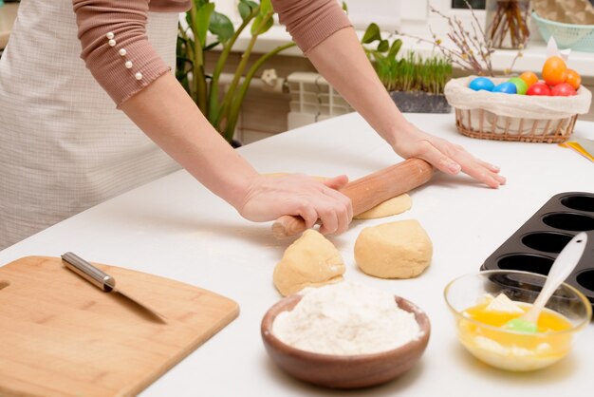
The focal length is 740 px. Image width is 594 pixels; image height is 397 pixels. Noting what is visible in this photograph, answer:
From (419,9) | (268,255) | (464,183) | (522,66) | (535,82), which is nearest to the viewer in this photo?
(268,255)

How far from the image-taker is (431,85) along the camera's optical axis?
6.40 ft

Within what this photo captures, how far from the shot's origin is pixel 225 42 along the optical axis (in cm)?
245

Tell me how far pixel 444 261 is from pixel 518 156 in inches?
23.1

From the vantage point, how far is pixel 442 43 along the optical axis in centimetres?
253

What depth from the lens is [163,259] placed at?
39.7 inches

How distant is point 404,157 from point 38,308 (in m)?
0.78

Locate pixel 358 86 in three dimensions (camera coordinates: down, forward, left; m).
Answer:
(-0.22, 1.47, -0.12)

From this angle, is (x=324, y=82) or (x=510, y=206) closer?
(x=510, y=206)

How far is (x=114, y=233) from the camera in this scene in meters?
1.11

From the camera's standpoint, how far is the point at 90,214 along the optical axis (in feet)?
3.92

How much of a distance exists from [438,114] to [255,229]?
921 mm

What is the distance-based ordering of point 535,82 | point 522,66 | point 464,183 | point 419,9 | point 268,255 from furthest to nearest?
point 419,9
point 522,66
point 535,82
point 464,183
point 268,255

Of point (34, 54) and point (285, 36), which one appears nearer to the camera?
point (34, 54)

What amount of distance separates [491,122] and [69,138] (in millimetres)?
877

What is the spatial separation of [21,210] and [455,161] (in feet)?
2.75

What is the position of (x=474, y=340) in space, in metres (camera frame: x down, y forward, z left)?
(0.14, 0.71, -0.17)

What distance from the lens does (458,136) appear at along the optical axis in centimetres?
167

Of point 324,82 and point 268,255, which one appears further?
point 324,82

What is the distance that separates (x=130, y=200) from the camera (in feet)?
4.12

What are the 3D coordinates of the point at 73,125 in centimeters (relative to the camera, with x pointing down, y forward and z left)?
(-14, 139, 42)

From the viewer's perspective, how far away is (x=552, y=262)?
0.90 meters

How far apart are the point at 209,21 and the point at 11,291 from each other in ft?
5.23
